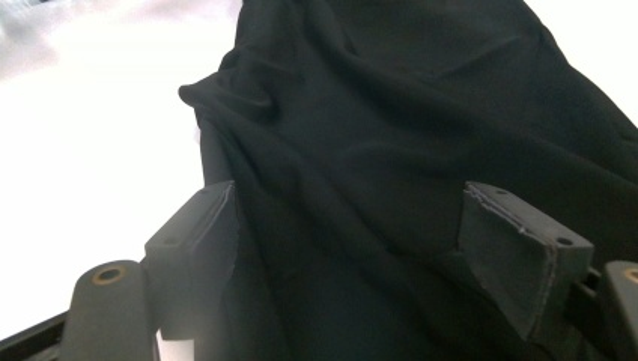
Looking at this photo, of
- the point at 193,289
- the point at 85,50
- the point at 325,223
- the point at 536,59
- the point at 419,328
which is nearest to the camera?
the point at 193,289

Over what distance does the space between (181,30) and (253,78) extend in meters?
0.109

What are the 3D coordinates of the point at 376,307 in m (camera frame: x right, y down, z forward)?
(0.022, 0.048, 0.123)

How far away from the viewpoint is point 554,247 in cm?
6.4

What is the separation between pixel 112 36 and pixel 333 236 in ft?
0.856

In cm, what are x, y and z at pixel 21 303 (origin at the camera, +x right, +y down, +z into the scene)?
(-13.6, 5.6, 14.9)

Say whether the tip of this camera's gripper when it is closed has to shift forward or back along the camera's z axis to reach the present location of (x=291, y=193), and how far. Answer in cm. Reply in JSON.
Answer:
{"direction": "forward", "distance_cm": 4.9}

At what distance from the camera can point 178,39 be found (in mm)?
257

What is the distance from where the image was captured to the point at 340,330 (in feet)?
0.385

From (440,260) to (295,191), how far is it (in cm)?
7.2

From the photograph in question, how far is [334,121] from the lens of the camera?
0.183m

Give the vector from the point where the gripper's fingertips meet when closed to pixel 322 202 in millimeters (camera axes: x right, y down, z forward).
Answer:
(-7, 4, 39)

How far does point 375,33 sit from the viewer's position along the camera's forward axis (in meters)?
0.222

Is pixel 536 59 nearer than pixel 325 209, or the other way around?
pixel 325 209

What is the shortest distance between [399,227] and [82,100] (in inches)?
9.09

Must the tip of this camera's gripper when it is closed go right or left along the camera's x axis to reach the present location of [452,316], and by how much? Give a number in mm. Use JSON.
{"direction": "right", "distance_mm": 39}

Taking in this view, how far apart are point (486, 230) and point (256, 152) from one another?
121 millimetres

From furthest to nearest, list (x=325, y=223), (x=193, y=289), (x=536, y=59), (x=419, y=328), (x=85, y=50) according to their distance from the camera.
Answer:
1. (x=85, y=50)
2. (x=536, y=59)
3. (x=325, y=223)
4. (x=419, y=328)
5. (x=193, y=289)

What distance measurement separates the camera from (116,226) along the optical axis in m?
0.167

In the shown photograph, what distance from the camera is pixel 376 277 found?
13.2 cm

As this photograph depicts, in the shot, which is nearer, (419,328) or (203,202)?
(203,202)

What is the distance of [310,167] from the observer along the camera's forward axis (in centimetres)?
16.6

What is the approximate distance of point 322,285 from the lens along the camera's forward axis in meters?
0.133

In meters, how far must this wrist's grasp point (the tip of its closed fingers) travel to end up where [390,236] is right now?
0.042

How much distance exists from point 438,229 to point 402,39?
0.135 metres

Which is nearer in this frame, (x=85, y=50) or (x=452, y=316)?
(x=452, y=316)

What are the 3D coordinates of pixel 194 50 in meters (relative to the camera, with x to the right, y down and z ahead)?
(-0.093, -0.098, 0.246)
